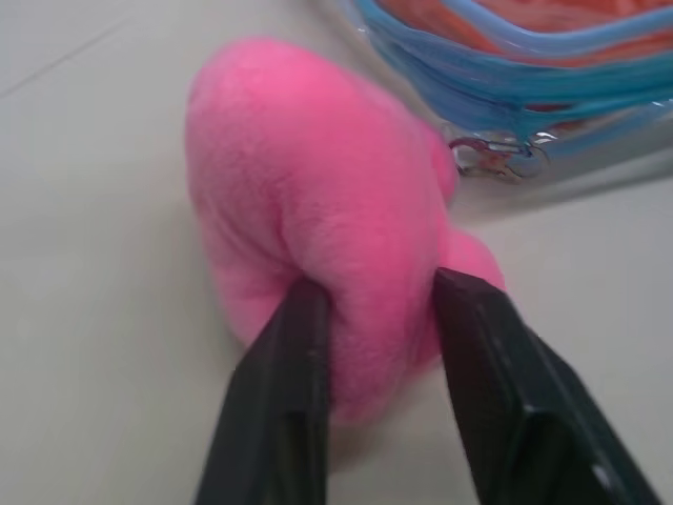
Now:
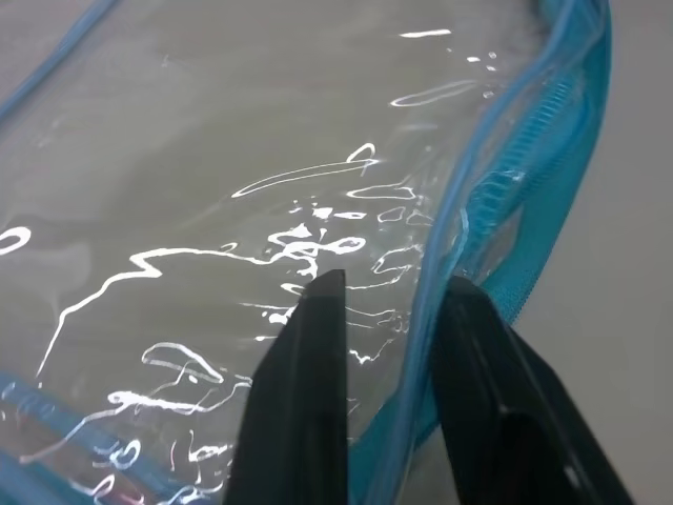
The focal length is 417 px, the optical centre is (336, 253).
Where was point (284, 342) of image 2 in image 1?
on the gripper
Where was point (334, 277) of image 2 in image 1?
moved
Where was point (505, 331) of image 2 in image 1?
on the gripper
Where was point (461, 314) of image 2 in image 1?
on the gripper
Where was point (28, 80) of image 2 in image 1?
out of view
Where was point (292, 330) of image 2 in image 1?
on the gripper
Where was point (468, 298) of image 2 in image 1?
on the gripper
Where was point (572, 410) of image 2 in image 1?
on the gripper
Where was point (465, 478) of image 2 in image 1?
on the gripper
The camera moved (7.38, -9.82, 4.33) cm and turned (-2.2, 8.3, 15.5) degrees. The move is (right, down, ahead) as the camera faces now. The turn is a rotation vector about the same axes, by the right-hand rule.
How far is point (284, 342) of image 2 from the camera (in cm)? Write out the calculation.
In image 1: it moves with the camera, so can't triangulate
Depth by eye ≈ 6.9 cm
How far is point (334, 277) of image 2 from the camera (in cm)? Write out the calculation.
In image 1: it moved, so can't triangulate
Depth by eye ≈ 7.7 cm
